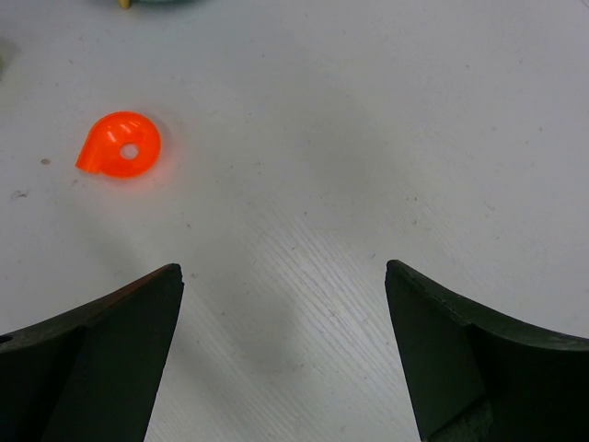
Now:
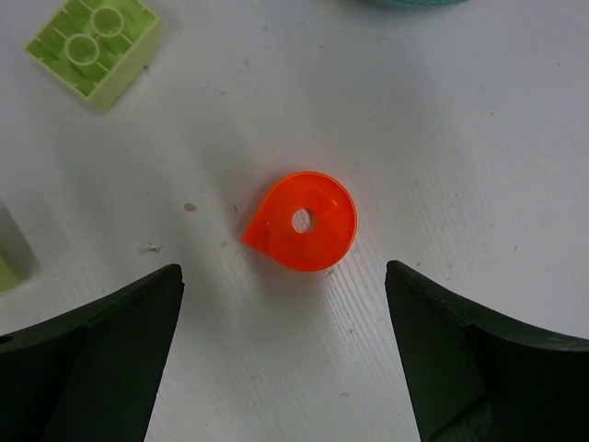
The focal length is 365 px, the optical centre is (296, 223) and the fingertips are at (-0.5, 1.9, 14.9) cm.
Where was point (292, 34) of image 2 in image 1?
[101, 38]
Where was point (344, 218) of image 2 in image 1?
[153, 139]
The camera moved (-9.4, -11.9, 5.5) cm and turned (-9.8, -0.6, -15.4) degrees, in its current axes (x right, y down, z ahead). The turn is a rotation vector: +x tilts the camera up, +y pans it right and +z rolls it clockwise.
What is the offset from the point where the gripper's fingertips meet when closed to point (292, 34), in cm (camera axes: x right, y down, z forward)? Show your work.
In image 1: (101, 38)
Lens distortion: small
Corrected for the turn = (101, 38) rotated by (9.8, 0.6, 15.4) degrees = (154, -100)
Parallax in x = 154 - 292 = -138 px
Pixels from centre = 154 - 296 = -142 px
Depth = (focal length · move right - pixels from centre · move ahead) / parallax = (365 · (-9.4) - (-142) · 5.5) / (-138) = (-3431 - (-781)) / (-138) = -2650 / (-138) = 19.2 cm
Right of the camera = (x - centre x) · depth / focal length = (292 - 296) · 19.2 / 365 = -0.2 cm
Down from the camera = (y - centre y) · depth / focal length = (34 - 223) · 19.2 / 365 = -9.9 cm
Offset = (right, down, depth) - fingertips = (-0.2, -9.9, 19.2) - (-0.5, 1.9, 14.9) = (0.3, -11.8, 4.3) cm
Between the fingers? no
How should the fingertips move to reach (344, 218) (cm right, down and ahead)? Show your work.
In image 1: (153, 139)
Lens distortion: small
Corrected for the turn = (153, 139) rotated by (9.8, 0.6, 15.4) degrees = (186, 33)
Parallax in y = 33 - 218 = -185 px
Pixels from centre = 33 - 223 = -190 px
Depth = (focal length · move down - pixels from centre · move ahead) / parallax = (365 · (-11.9) - (-190) · 5.5) / (-185) = (-4343.5 - (-1045)) / (-185) = -3298.5 / (-185) = 17.8 cm
Right of the camera = (x - centre x) · depth / focal length = (344 - 296) · 17.8 / 365 = 2.3 cm
Down from the camera = (y - centre y) · depth / focal length = (218 - 223) · 17.8 / 365 = -0.2 cm
Offset = (right, down, depth) - fingertips = (2.3, -0.2, 17.8) - (-0.5, 1.9, 14.9) = (2.8, -2.1, 2.9) cm
Between the fingers? no
